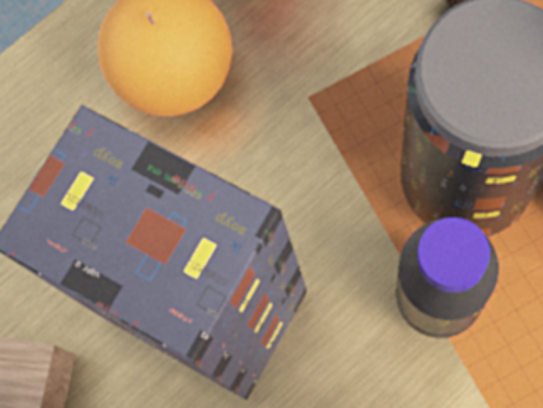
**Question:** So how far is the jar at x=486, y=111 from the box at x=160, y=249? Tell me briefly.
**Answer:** Straight line: 5 in.

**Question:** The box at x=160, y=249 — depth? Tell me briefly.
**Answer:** Somewhere near 15 in.

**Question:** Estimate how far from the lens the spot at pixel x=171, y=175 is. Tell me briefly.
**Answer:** I'd say 15 in.

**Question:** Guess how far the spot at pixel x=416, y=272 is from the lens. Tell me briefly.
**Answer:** Looks like 18 in.

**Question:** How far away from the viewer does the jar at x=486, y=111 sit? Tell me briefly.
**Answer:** Looks like 16 in.

